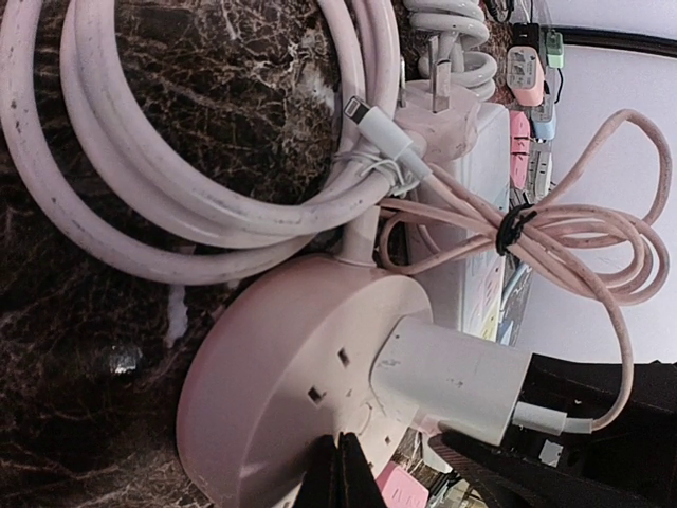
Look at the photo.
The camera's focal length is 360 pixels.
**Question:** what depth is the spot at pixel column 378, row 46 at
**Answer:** 3.7 inches

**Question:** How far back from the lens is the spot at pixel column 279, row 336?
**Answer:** 3.2 inches

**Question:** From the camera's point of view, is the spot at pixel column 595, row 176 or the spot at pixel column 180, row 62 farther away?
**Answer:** The spot at pixel column 595, row 176

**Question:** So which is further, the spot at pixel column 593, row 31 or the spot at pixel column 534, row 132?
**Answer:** The spot at pixel column 593, row 31

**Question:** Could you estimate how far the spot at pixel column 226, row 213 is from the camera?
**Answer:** 2.7 inches

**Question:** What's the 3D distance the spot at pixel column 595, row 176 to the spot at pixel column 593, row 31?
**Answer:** 12.1 inches

